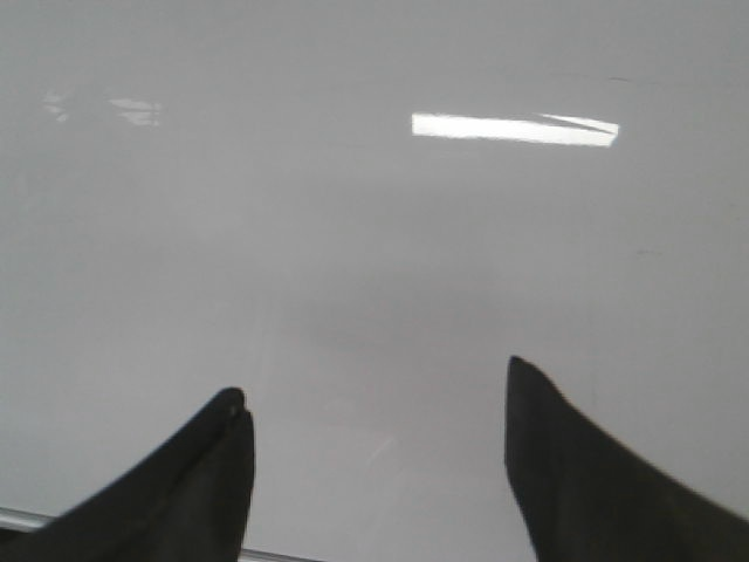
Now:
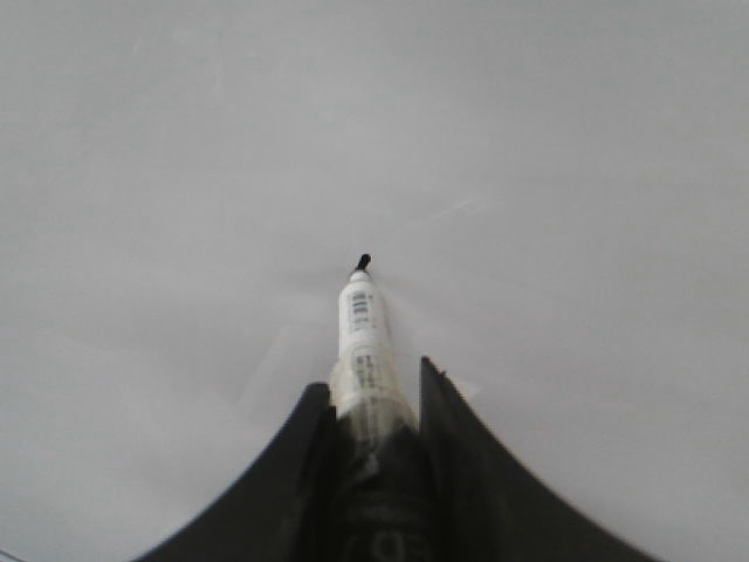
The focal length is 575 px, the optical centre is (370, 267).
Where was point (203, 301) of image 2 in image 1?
[170, 201]
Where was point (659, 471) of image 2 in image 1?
[438, 243]
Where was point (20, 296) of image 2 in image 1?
[37, 230]
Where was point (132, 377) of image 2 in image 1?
[118, 273]
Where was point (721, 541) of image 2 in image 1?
[478, 278]
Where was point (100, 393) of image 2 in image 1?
[92, 294]
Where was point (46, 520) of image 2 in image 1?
[31, 441]
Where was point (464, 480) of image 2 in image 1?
on the gripper
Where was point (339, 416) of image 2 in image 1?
on the gripper
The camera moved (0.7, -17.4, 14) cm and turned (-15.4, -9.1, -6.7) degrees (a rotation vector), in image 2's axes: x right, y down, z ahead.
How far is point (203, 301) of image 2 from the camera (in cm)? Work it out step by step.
In image 1: (170, 201)
Lens distortion: small
Without the rotation = (170, 201) rotated by (15.4, 9.1, 6.7) degrees = (276, 23)
Parallax in y = 23 - 301 = -278 px
Pixels from centre = 23 - 267 = -244 px
Depth = (focal length * move down - pixels from centre * move ahead) / parallax = (575 * (-17.4) - (-244) * 14) / (-278) = (-10005 - (-3416)) / (-278) = -6589 / (-278) = 23.7 cm
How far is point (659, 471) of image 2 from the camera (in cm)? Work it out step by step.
In image 1: (438, 243)
Lens distortion: small
Without the rotation = (438, 243) rotated by (15.4, 9.1, 6.7) degrees = (551, 94)
Parallax in y = 94 - 471 = -377 px
Pixels from centre = 94 - 267 = -173 px
Depth = (focal length * move down - pixels from centre * move ahead) / parallax = (575 * (-17.4) - (-173) * 14) / (-377) = (-10005 - (-2422)) / (-377) = -7583 / (-377) = 20.1 cm
